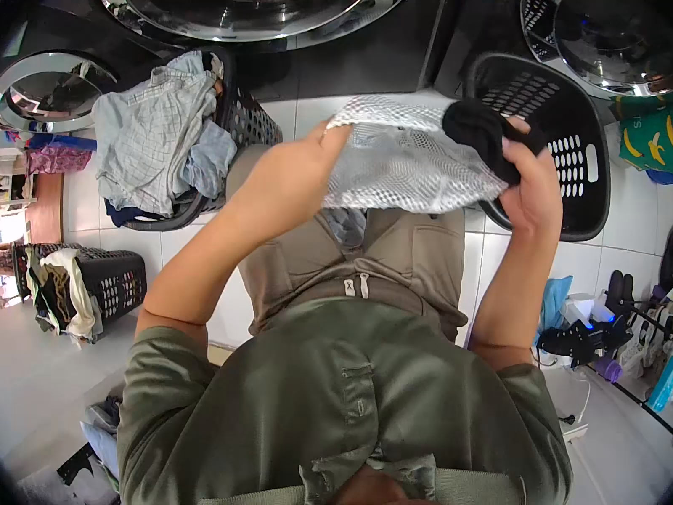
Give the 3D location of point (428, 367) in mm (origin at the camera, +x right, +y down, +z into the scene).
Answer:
(83, 103, 207)

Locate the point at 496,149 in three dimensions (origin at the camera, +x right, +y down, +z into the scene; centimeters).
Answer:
(13.1, -8.6, 17.1)

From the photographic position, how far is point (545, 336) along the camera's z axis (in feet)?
2.108

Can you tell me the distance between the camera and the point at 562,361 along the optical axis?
62.5 centimetres

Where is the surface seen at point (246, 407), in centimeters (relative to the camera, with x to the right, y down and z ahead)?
(-7.3, 12.4, 17.3)

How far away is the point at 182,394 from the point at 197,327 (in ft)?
0.330

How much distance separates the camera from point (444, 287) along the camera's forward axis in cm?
39.0

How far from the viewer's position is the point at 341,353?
24.5cm

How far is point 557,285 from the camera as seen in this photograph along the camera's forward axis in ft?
2.072

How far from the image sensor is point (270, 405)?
179mm

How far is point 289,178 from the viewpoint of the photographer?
20.1cm

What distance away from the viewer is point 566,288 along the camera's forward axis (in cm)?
62.8

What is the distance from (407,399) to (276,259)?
277mm

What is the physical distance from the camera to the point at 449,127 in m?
0.183
